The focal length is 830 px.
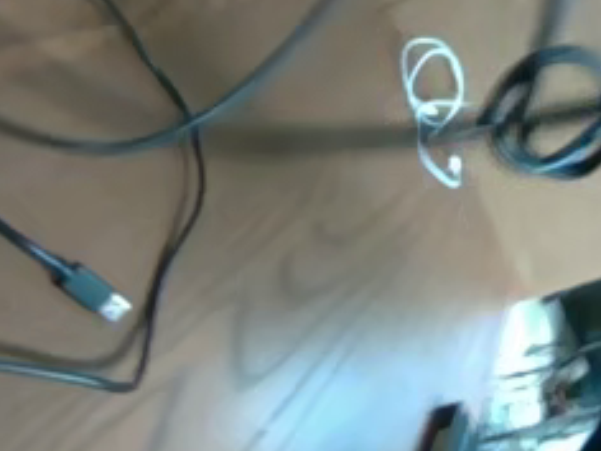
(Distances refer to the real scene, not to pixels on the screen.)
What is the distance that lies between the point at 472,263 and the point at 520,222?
13.2 cm

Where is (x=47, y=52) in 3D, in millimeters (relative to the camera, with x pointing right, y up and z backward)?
(-141, 97, -455)

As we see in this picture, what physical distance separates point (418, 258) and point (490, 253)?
0.679 feet

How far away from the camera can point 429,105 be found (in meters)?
0.940

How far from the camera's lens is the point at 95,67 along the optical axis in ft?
1.589

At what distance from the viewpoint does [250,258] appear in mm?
560

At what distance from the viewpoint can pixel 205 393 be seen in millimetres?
479

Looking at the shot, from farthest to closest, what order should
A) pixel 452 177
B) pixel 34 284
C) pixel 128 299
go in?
pixel 452 177 > pixel 128 299 > pixel 34 284

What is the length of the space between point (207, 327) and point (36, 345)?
0.419 ft

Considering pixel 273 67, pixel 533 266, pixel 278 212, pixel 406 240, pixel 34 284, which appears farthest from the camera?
pixel 533 266

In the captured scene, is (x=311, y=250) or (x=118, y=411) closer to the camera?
(x=118, y=411)

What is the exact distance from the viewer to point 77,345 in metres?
0.411

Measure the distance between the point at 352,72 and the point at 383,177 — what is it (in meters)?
0.109

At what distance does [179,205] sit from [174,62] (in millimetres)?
107

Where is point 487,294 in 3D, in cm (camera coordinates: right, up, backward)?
(20.7, -7.5, -92.1)

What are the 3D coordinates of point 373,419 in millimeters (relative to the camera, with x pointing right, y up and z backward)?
(54, -142, -625)

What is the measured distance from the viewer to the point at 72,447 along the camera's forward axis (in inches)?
15.35

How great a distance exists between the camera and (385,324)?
27.35 inches

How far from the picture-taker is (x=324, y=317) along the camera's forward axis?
0.616 m

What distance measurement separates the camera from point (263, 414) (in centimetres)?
51.8

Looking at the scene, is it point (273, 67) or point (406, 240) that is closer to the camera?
point (273, 67)

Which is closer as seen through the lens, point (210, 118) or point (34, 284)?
point (34, 284)

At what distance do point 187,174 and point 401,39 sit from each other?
1.678 ft
